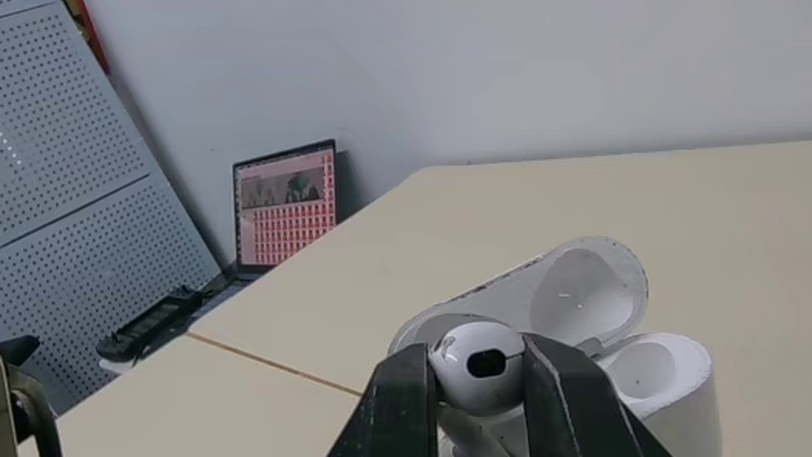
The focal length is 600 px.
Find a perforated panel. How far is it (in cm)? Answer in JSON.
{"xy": [22, 159], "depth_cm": 110.2}
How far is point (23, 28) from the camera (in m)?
1.09
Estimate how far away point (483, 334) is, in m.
0.10
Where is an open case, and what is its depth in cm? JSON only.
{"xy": [655, 391], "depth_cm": 10.9}
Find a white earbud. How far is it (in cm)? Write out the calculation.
Pixel: (476, 362)
Edges: (477, 321), (477, 414)
Size in pixels = 414 - 321 = 93 px
True size ≈ 1.5 cm
Depth = focal length * true size / size in pixels = 600 * 1.5 / 93 = 9.7 cm
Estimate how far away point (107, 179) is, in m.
1.20
